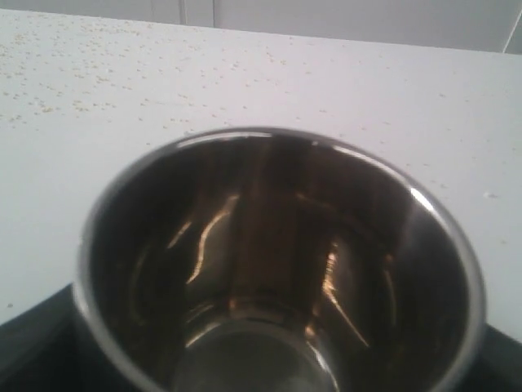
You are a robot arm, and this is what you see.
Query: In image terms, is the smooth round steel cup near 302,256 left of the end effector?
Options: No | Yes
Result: No
